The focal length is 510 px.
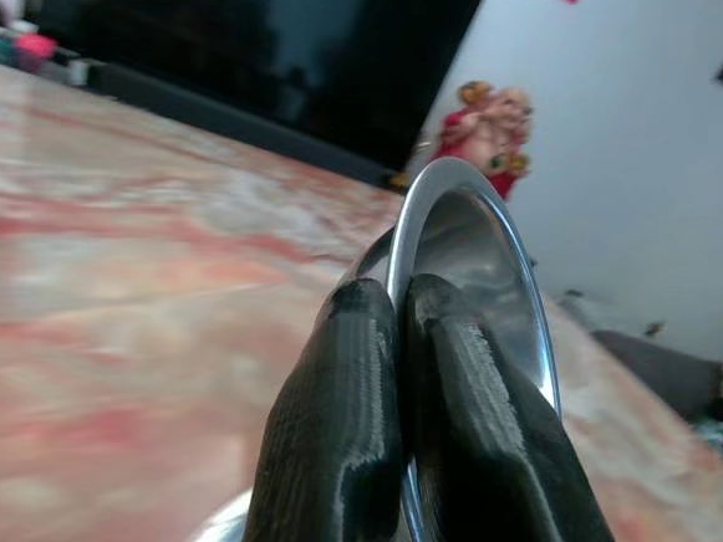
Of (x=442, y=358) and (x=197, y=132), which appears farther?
(x=197, y=132)

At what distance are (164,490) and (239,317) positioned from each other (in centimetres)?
15.1

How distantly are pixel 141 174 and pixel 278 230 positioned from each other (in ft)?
0.486

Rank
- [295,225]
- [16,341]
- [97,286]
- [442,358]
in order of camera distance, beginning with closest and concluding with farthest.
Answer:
[442,358] < [16,341] < [97,286] < [295,225]

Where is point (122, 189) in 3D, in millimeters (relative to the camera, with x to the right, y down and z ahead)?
(-219, -74, 460)

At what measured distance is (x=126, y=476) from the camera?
0.709 ft

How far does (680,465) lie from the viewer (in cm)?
45.6

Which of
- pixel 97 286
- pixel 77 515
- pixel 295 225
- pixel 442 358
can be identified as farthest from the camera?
pixel 295 225

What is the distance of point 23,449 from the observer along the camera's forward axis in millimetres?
208

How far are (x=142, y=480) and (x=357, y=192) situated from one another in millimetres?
630

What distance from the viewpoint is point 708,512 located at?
406mm

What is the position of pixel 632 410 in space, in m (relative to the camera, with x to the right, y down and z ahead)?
(0.276, 0.142, 0.520)

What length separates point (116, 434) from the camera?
9.15 inches

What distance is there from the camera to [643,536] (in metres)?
0.341

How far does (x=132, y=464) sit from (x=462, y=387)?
0.679 ft

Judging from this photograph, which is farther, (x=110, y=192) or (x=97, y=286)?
(x=110, y=192)

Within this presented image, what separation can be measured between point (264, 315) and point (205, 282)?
0.051 meters

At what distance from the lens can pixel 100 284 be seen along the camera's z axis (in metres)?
0.323

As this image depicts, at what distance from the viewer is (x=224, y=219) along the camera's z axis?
496 millimetres

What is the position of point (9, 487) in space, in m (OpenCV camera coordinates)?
(-0.134, 0.083, 0.192)

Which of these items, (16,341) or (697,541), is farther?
(697,541)

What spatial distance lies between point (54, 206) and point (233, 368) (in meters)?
0.207

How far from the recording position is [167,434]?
244 mm
